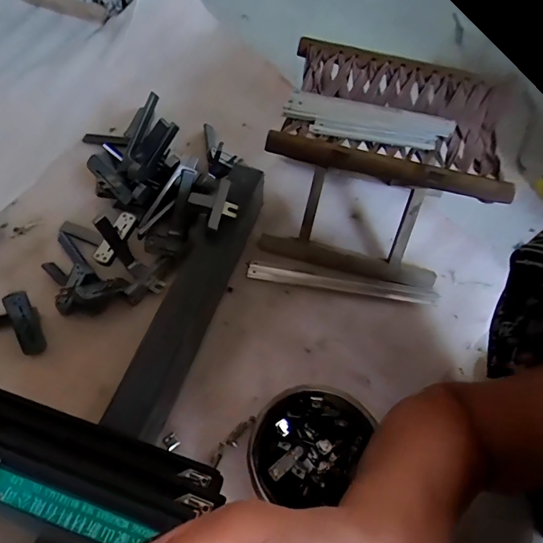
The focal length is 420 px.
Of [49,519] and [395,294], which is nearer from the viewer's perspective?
[49,519]

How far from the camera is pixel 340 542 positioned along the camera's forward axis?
0.517ft

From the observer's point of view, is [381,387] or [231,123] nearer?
[381,387]

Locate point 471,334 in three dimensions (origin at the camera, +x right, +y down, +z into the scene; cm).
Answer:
(33.9, 10.8, 71.2)

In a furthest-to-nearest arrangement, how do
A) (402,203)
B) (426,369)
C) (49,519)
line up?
(402,203) > (426,369) > (49,519)

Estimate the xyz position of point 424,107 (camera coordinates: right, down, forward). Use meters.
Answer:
(0.219, -0.235, 0.601)

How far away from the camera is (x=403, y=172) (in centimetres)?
53.9

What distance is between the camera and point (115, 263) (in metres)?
0.726

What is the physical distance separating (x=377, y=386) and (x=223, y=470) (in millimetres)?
259

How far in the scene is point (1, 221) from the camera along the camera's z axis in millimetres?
787

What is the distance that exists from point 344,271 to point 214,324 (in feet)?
0.817

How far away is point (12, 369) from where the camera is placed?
65.7cm

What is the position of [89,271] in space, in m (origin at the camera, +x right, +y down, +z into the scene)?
(-0.287, 0.000, 0.663)

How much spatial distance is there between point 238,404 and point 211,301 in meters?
0.182

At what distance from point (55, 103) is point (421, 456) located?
1167 millimetres

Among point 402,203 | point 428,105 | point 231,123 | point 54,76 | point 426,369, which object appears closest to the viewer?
point 428,105

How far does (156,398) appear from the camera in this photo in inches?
25.15

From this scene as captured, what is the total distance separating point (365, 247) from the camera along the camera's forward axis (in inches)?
34.50

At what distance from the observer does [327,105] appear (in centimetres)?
58.5

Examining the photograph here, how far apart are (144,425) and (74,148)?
0.600m

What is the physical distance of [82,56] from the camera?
1014mm

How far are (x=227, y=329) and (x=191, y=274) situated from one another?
0.116 meters

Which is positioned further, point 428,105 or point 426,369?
point 426,369
